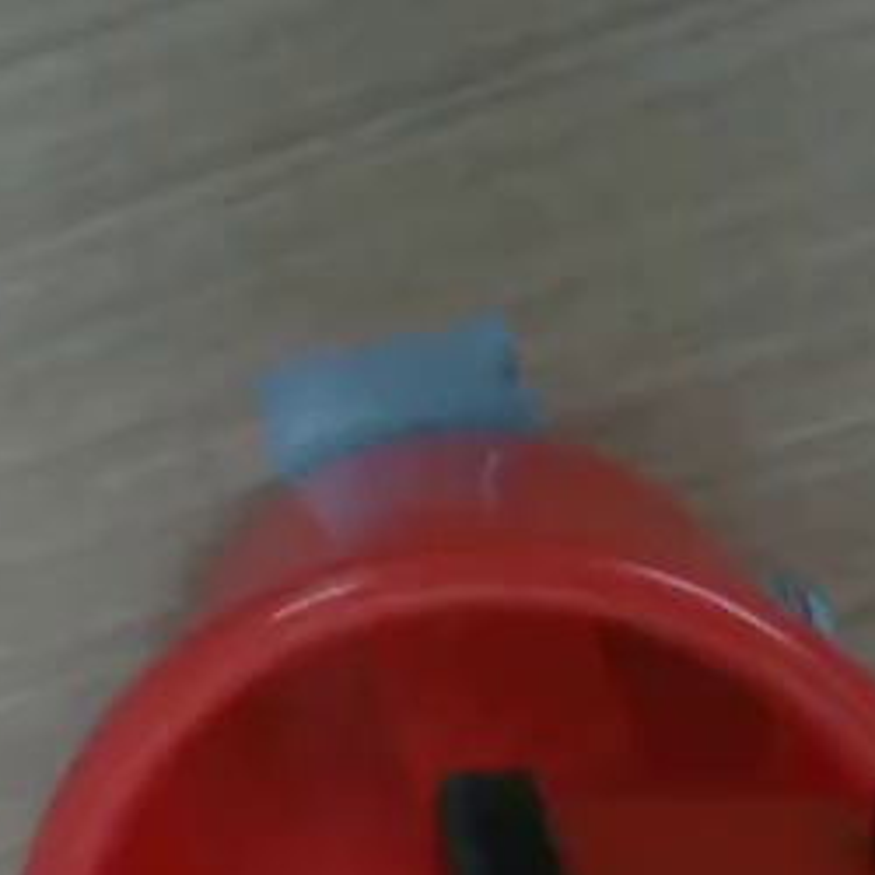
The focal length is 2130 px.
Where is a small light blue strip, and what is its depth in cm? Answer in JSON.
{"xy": [330, 407], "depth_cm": 27.2}
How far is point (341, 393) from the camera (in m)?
0.271
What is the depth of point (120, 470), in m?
0.274
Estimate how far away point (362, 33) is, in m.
0.265
